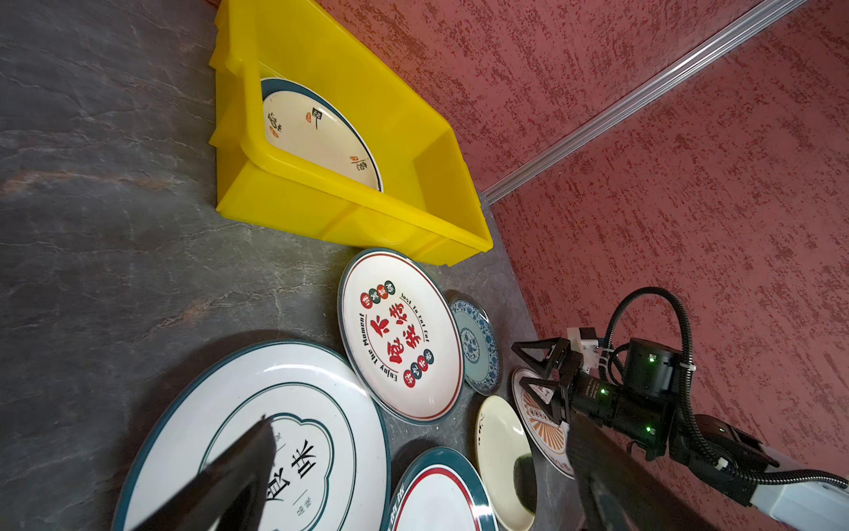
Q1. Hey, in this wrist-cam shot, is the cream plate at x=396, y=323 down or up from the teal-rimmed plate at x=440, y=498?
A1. up

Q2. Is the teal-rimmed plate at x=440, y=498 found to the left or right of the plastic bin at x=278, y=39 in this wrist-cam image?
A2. right

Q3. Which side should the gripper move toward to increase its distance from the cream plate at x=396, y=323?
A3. right

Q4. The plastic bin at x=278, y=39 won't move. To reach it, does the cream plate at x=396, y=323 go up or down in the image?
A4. up

